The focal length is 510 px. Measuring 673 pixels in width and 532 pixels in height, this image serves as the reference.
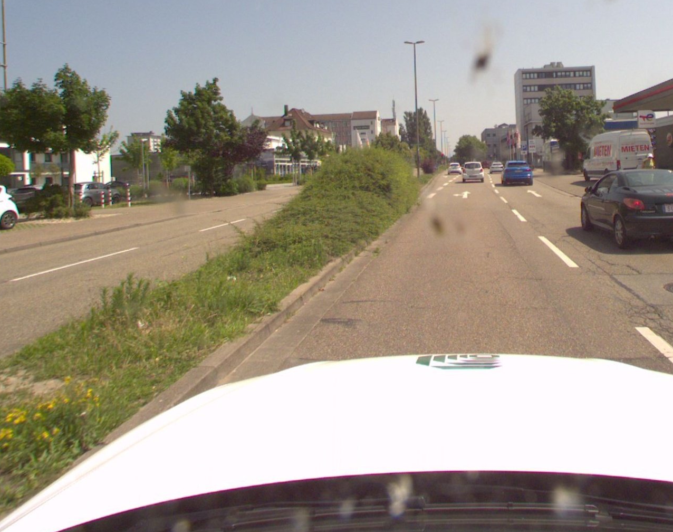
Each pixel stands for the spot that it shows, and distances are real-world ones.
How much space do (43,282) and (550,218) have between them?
10510 millimetres

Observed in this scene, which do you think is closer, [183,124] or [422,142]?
[183,124]

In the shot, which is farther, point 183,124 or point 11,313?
point 183,124

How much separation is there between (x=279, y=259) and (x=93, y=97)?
17543 millimetres

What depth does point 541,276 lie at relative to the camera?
6470 mm

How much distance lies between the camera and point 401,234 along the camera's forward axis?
11.0 metres

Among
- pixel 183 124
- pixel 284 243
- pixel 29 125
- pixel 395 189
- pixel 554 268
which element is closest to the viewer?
pixel 554 268

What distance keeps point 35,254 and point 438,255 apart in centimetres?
970

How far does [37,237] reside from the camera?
16266mm

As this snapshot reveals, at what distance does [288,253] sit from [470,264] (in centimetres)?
260

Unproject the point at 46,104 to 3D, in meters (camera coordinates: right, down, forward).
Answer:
(-10.08, -5.85, 20.35)

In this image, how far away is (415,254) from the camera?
337 inches

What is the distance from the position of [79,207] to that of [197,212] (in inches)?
166

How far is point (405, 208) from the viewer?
1465cm

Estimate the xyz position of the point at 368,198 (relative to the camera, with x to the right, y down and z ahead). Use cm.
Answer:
(69, -131, 1028)

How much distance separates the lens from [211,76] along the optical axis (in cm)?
3142

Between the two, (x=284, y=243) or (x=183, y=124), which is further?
(x=183, y=124)

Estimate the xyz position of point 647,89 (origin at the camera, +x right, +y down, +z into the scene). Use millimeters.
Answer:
(20275, -10938, 28695)

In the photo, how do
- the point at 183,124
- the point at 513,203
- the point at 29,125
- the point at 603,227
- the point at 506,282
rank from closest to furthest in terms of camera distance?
the point at 506,282
the point at 603,227
the point at 513,203
the point at 29,125
the point at 183,124

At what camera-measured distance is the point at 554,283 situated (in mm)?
6072

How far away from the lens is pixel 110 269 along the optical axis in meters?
9.94

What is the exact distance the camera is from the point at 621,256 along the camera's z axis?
24.2 feet

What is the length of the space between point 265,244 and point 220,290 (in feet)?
8.51
